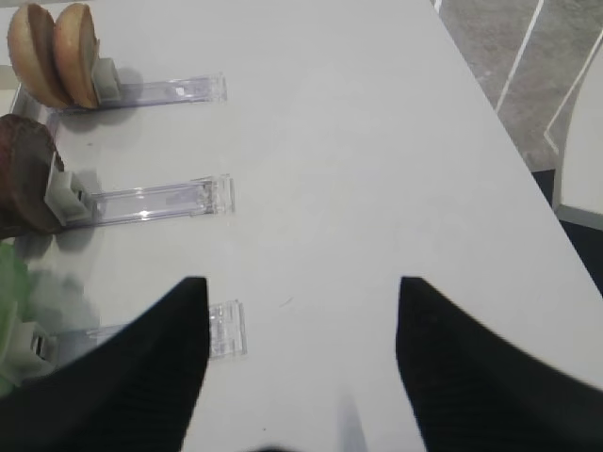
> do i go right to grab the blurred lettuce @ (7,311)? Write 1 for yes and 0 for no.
0
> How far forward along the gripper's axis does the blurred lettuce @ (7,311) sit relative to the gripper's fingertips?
Roughly 11.7 cm ahead of the tips.
